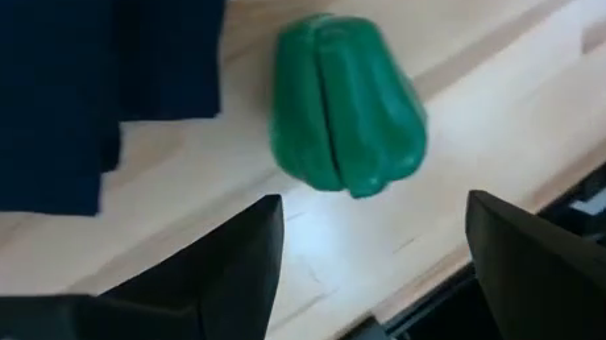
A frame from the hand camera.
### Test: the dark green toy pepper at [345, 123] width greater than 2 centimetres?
yes

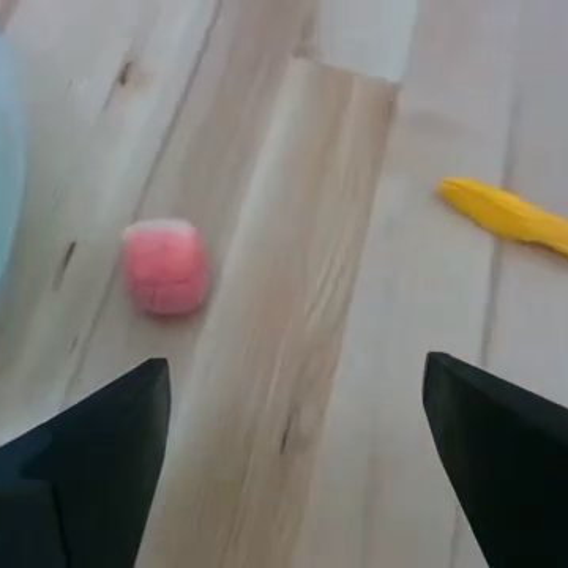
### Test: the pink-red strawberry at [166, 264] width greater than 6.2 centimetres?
no

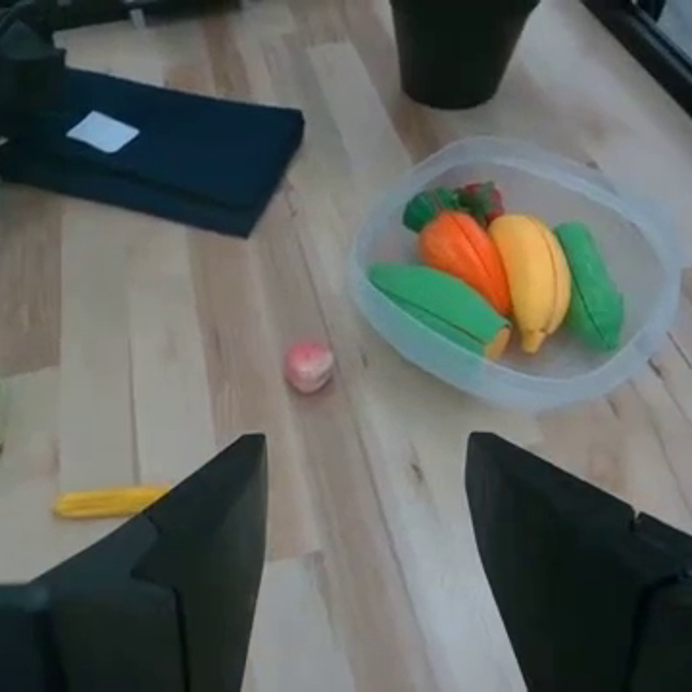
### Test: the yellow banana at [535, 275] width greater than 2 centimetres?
yes

